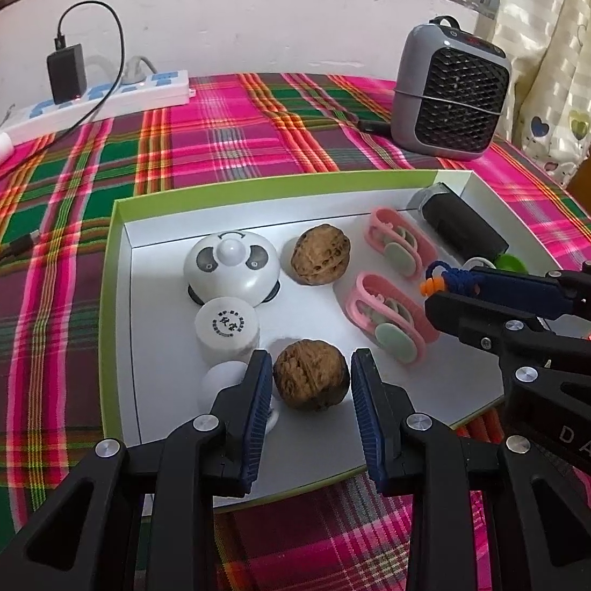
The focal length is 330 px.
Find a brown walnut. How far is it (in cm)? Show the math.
Position in the image: (310, 380)
Edges: (311, 340), (311, 411)
Apparent size = 411 - 340 = 71 px
True size ≈ 2.6 cm
Distance = focal length * true size / apparent size = 330 * 2.6 / 71 = 12.1 cm
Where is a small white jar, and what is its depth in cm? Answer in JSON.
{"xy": [227, 326], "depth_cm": 12.8}
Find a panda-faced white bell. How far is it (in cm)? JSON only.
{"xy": [231, 267], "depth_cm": 14.8}
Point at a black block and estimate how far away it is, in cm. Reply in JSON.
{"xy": [463, 226], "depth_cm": 18.8}
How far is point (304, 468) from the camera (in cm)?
11.2
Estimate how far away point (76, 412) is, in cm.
10.9
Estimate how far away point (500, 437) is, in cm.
12.7
